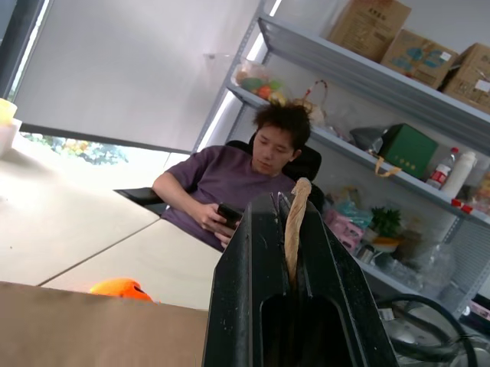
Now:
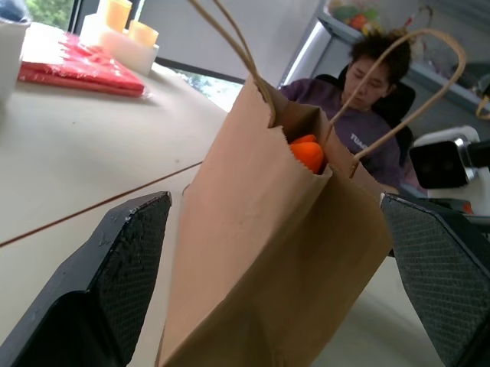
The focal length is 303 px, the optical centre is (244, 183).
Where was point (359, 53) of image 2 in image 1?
[262, 121]
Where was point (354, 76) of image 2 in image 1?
[259, 142]
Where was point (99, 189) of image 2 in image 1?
out of view
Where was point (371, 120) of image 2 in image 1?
[282, 185]
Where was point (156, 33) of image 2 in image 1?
[14, 107]
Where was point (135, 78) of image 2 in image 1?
out of view
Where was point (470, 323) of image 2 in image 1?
on the gripper
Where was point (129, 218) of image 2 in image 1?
on the gripper
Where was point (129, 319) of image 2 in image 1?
on the gripper
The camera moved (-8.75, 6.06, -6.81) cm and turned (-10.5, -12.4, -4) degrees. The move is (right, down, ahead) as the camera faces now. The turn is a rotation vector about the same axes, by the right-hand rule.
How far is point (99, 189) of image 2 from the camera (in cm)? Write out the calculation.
Same point in image 1: out of view, so can't triangulate
Depth by eye ~ 28.1 cm
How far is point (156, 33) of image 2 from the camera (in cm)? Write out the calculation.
Same point in image 1: (14, 107)
Lens distortion: small
With the camera's turn undone = (14, 107) rotated by (10.5, 12.4, 4) degrees = (100, 45)
Shift in x = 100 - 156 = -56 px
Pixels from centre = 100 - 244 = -144 px
Depth = (focal length * move right - pixels from centre * move ahead) / shift = (303 * (-8.75) - (-144) * (-6.81)) / (-56) = (-2651.25 - 980.64) / (-56) = -3631.89 / (-56) = 64.9 cm
